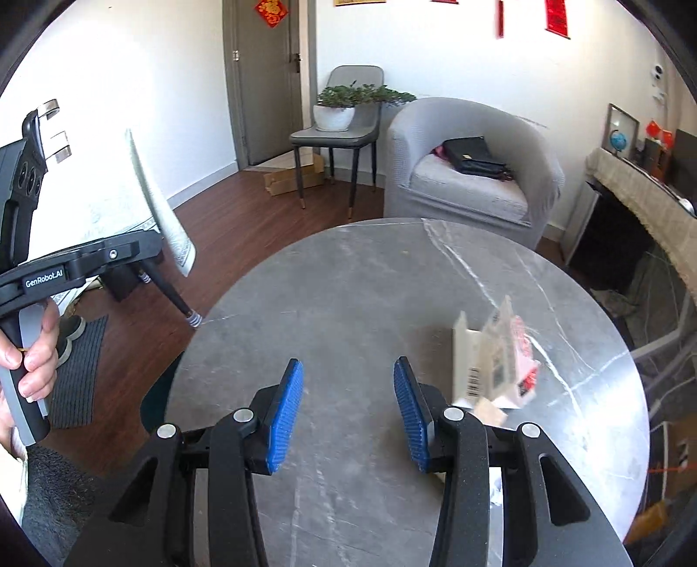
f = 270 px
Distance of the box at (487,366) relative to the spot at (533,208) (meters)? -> 0.93m
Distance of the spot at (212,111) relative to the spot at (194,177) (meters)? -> 0.57m
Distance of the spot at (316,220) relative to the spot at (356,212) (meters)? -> 0.23m
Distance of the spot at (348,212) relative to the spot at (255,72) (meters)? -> 1.70m
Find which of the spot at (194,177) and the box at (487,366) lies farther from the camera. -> the spot at (194,177)
